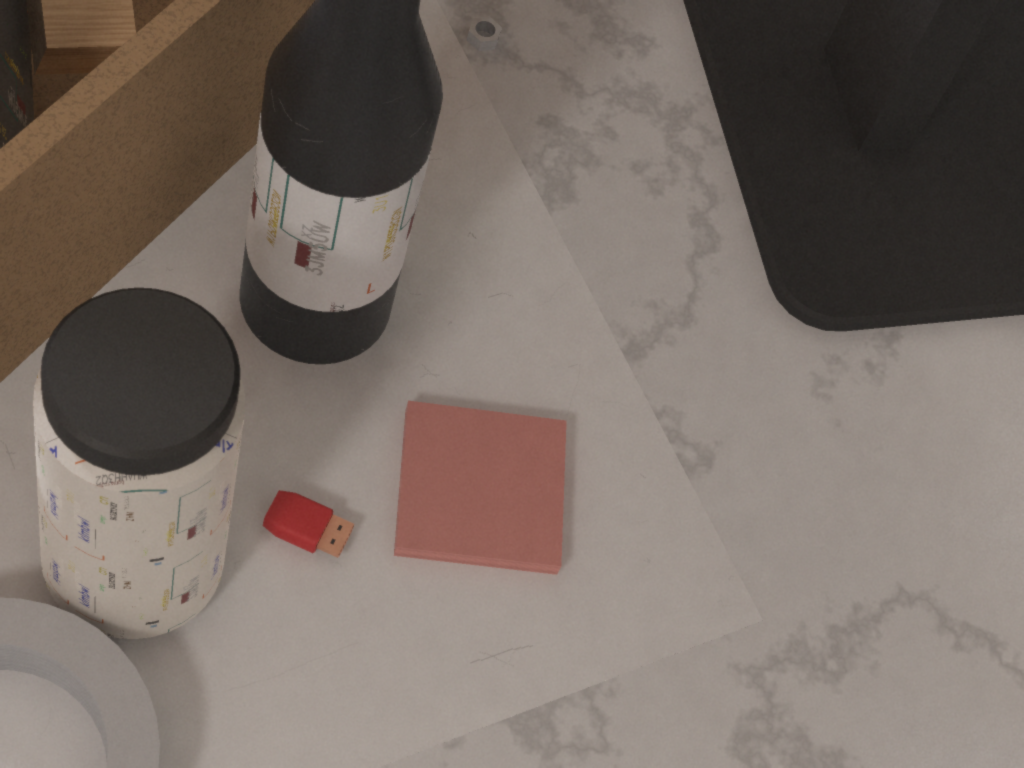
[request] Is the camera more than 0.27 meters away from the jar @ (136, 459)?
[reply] yes
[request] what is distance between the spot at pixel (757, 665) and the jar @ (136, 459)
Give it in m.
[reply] 0.271
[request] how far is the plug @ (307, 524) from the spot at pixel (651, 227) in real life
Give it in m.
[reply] 0.206
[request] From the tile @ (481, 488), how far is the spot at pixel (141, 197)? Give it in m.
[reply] 0.168
